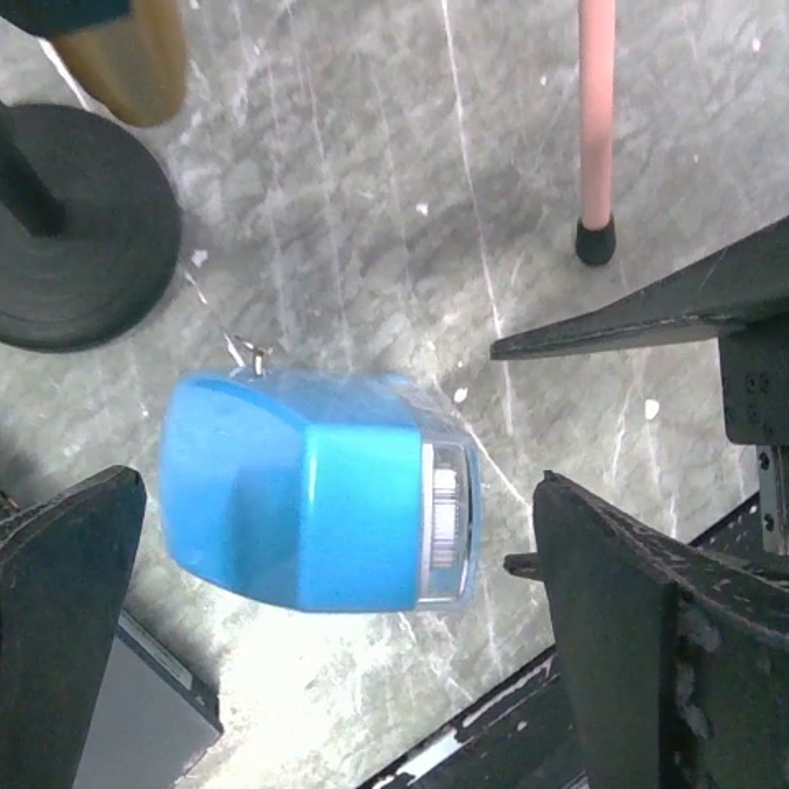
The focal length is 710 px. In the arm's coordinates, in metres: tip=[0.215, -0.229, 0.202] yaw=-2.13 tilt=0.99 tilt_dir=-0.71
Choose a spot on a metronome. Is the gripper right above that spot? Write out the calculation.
Metronome: pixel (319, 489)
Where the gripper would land: (335, 482)
Gap right in the image ≈ -0.005 m
Gap up in the image ≈ -0.001 m
Image right, in the arm's axes = (cos(yaw), sin(yaw)) = (cos(-2.13), sin(-2.13)) = (-0.531, -0.848)
Image up, in the arm's axes = (-sin(yaw), cos(yaw)) = (0.848, -0.531)
Move = gap right × image right + gap up × image up = -0.005 × (-0.531, -0.848) + (-0.001) × (0.848, -0.531) = (0.002, 0.005) m
Goal = tip + move = (0.215, -0.229) + (0.002, 0.005) = (0.217, -0.224) m
Distance to move = √(0.002² + 0.005²) = 0.005 m
Lined up (within 0.02 m)? 0.005 < 0.02, so yes
